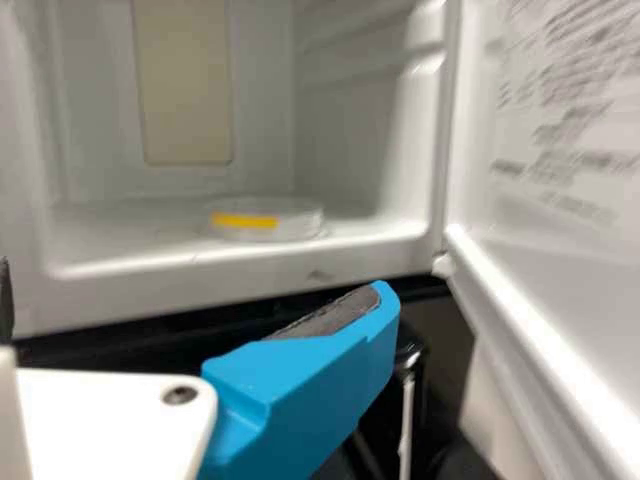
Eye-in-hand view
(1) Tell which is farther away: the surface at (x=345, y=208) or the surface at (x=413, y=354).
[A] the surface at (x=345, y=208)
[B] the surface at (x=413, y=354)
Solution: [A] the surface at (x=345, y=208)
(2) Camera distance of the surface at (x=181, y=31)?
[A] 48 cm
[B] 29 cm
Solution: [A] 48 cm
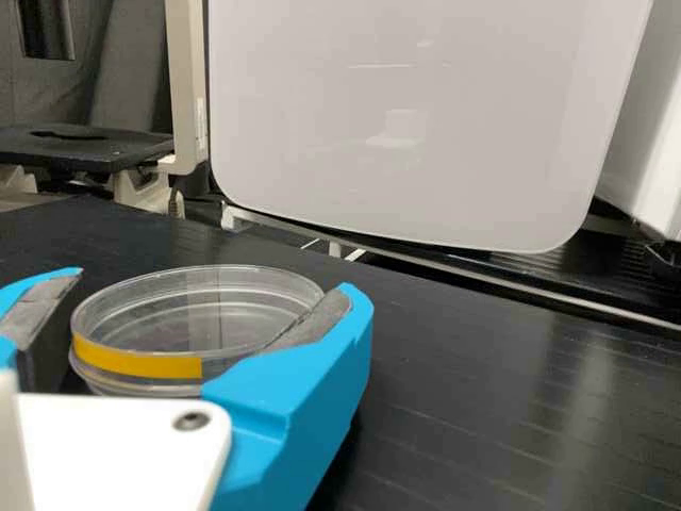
(3) Tell which is farther away: the surface at (x=427, y=461) or the surface at (x=596, y=345).
[A] the surface at (x=596, y=345)
[B] the surface at (x=427, y=461)
Solution: [A] the surface at (x=596, y=345)
(4) Camera distance of the surface at (x=244, y=51)?
[A] 35 cm
[B] 25 cm
Solution: [A] 35 cm
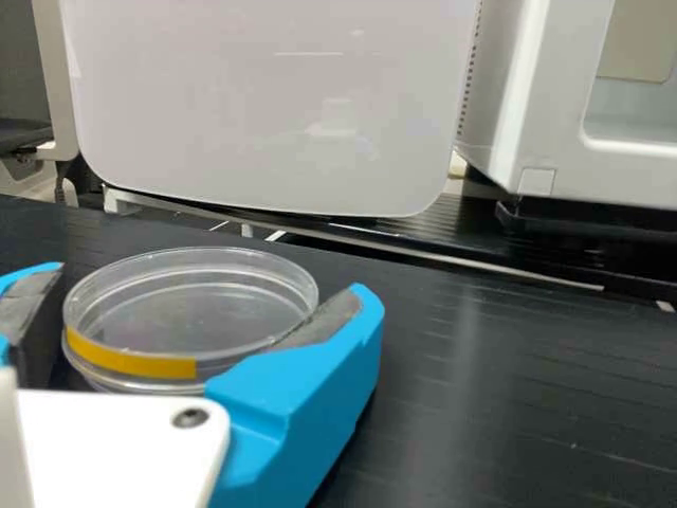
(5) Camera distance of the surface at (x=548, y=231)?
[A] 46 cm
[B] 19 cm
[C] 30 cm
[D] 70 cm
Solution: [C] 30 cm
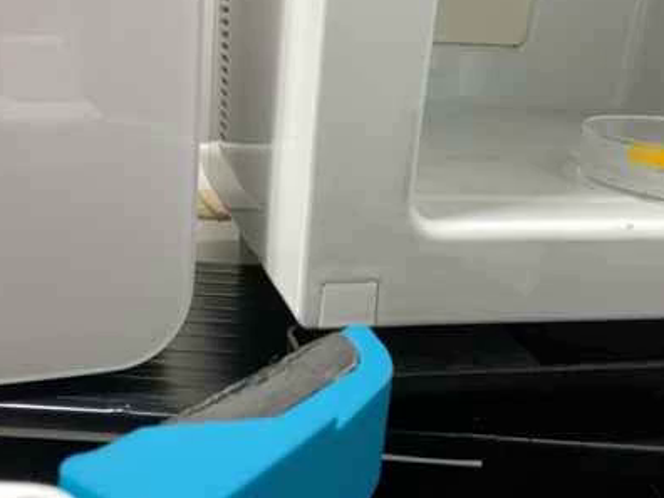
(6) Camera distance of the surface at (x=627, y=198)?
[A] 28 cm
[B] 108 cm
[C] 69 cm
[D] 44 cm
Solution: [A] 28 cm
